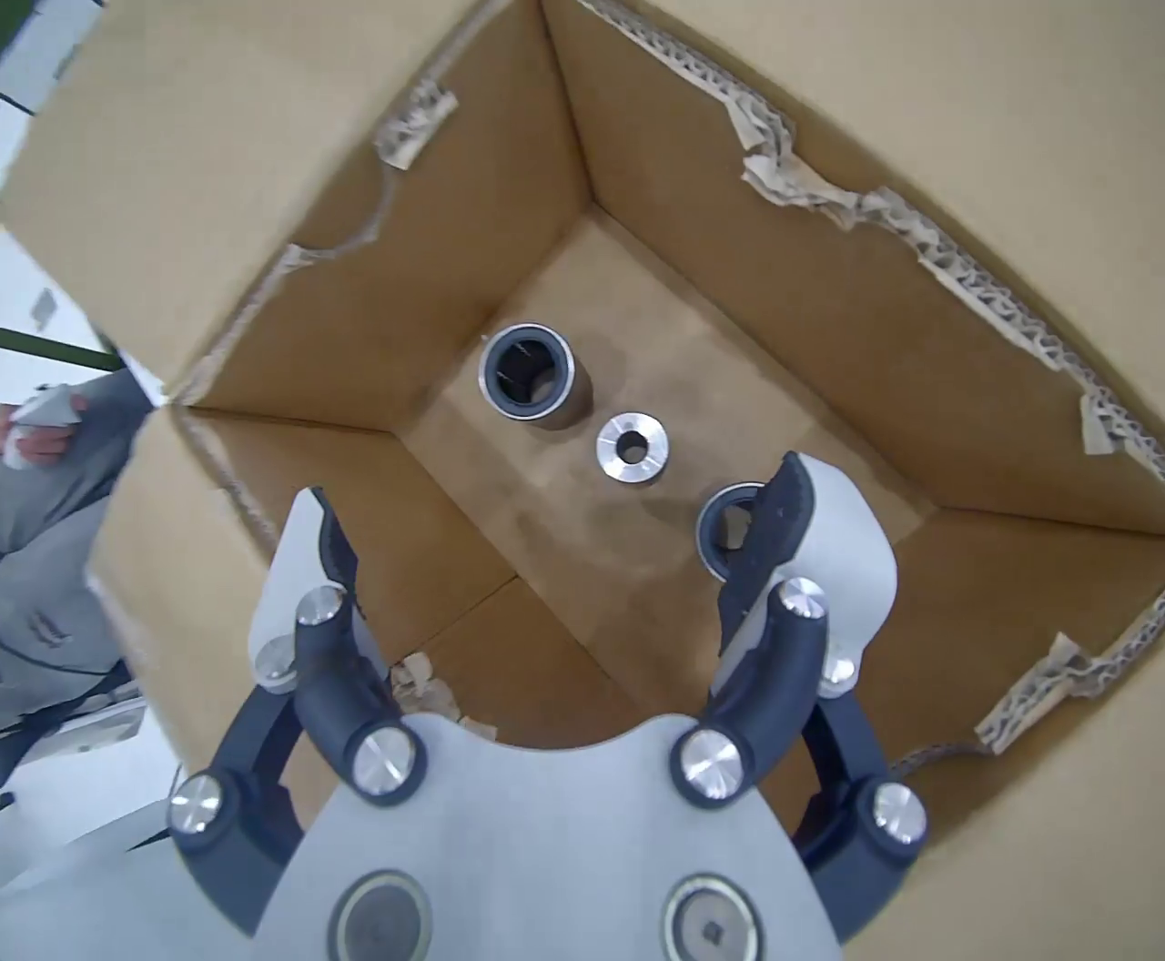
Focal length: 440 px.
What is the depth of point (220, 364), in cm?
17.5
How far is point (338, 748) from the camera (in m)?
0.061
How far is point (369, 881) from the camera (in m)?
0.047
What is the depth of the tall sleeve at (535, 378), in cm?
22.9
